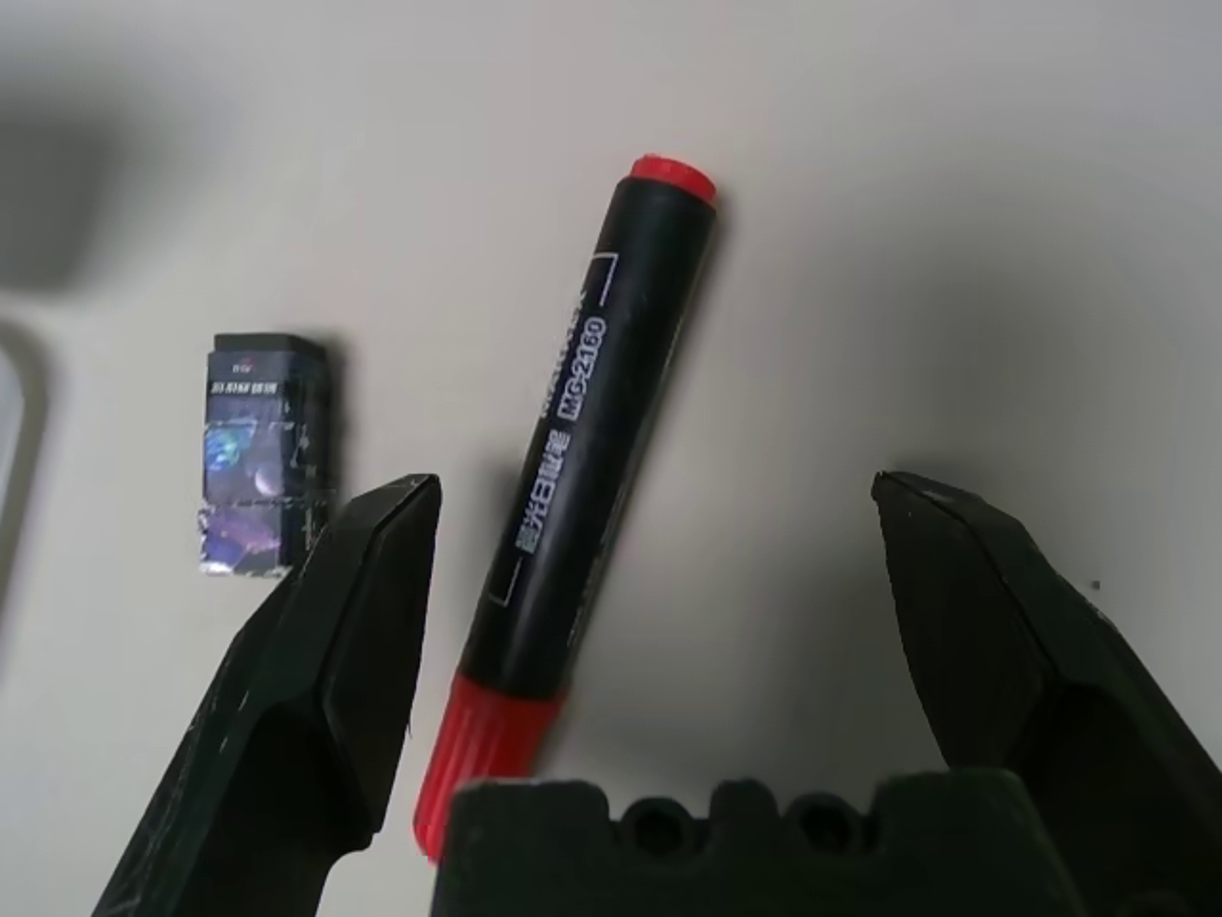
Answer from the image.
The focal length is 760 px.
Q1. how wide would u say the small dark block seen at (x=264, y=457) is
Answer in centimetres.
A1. Best guess: 2.3 cm.

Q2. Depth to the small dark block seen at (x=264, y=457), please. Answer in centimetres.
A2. Close to 13.0 cm.

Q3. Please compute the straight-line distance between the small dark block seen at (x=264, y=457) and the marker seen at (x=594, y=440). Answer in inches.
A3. That's roughly 2.3 in.

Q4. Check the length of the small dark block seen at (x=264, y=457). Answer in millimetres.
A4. 42 mm end to end.

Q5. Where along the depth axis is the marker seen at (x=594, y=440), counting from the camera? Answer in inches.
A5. That's 4.9 in.

